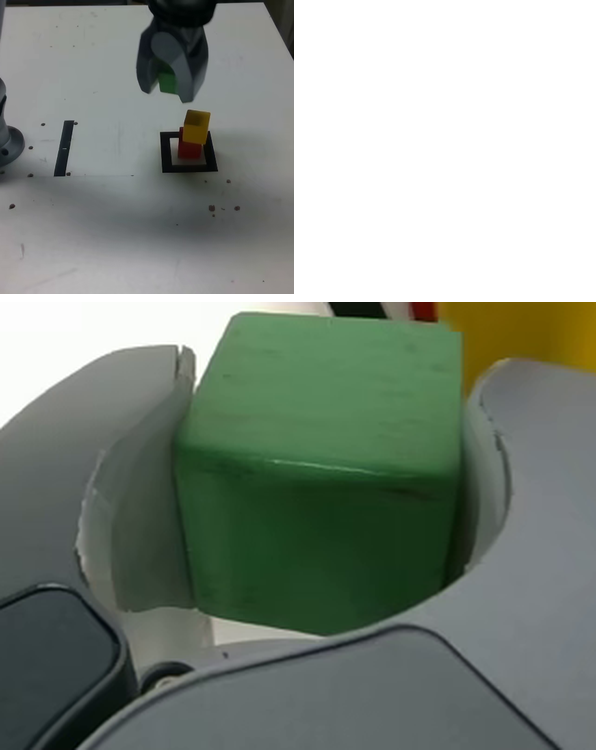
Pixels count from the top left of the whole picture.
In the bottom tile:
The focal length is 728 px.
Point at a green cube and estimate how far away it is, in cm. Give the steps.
Location: (321, 468)
Endpoints: (176, 468), (462, 481)
Size in the image = sqrt((462 - 176)^2 + (481 - 468)^2) = 286 px
Actual size: about 3.8 cm
Depth = focal length * actual size / size in the image = 728 * 3.8 / 286 = 9.7 cm
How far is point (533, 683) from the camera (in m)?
0.056
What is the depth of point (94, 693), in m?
0.064
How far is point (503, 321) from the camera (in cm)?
17.0
